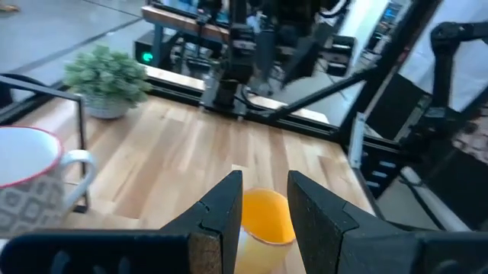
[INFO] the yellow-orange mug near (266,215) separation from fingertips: 24 cm
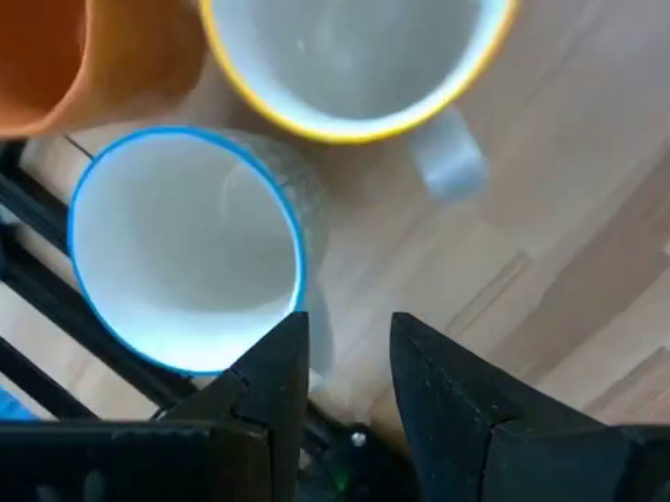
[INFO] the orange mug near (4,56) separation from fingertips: 21 cm
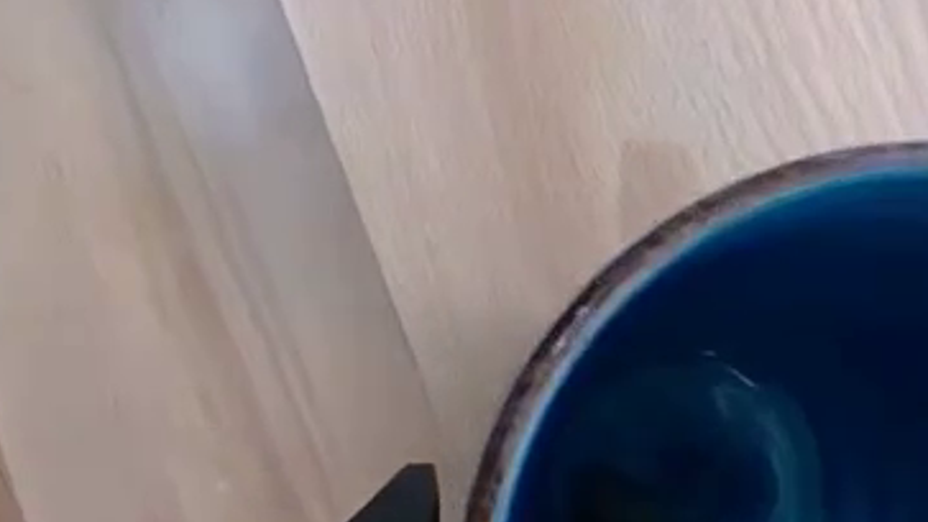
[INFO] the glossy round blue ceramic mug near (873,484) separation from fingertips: 8 cm
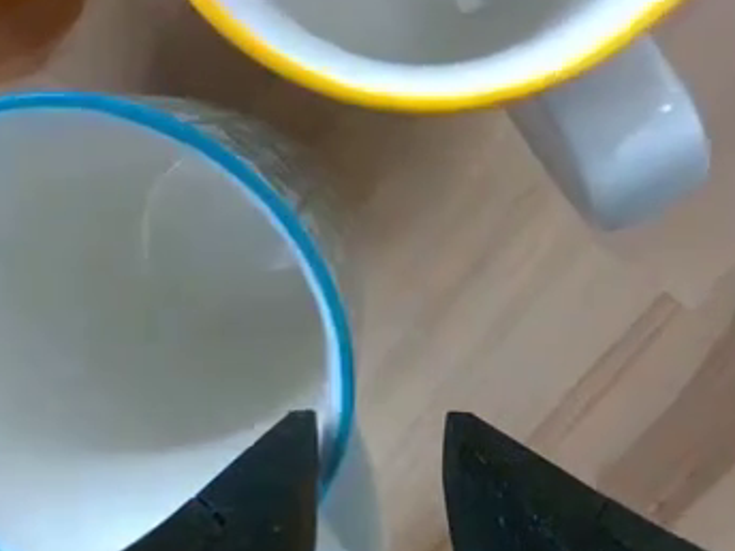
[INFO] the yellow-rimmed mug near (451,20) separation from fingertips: 13 cm
